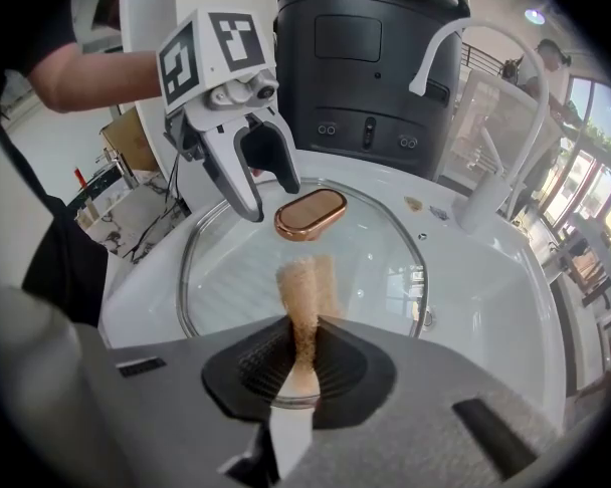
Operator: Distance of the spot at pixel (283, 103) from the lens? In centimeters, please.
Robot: 33.5 centimetres
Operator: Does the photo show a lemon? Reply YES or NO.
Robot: NO
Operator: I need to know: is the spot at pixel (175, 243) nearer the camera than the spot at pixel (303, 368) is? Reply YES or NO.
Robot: NO
